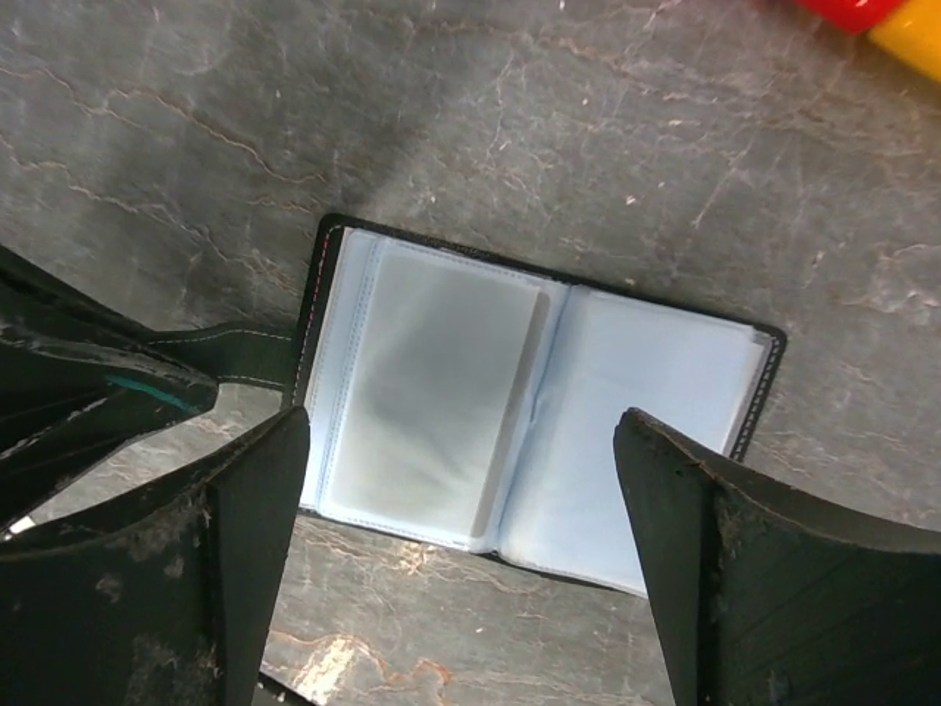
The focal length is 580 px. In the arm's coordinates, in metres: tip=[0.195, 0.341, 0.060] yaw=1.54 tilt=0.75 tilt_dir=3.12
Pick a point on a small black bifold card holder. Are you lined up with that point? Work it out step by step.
Small black bifold card holder: at (530, 427)
Spot straight below the gripper: (461, 393)
Gap right in the image ≈ 0.022 m
Gap up in the image ≈ -0.011 m
Image right, in the arm's axes = (cos(yaw), sin(yaw)) = (cos(1.54), sin(1.54)) = (0.031, 1.000)
Image up, in the arm's axes = (-sin(yaw), cos(yaw)) = (-1.000, 0.031)
Move = gap right × image right + gap up × image up = 0.022 × (0.031, 1.000) + (-0.011) × (-1.000, 0.031) = (0.012, 0.022) m
Goal = tip + move = (0.195, 0.341) + (0.012, 0.022) = (0.207, 0.363) m
Distance to move = √(0.012² + 0.022²) = 0.025 m
Lined up (within 0.02 m)? 0.025 ≥ 0.02, so no
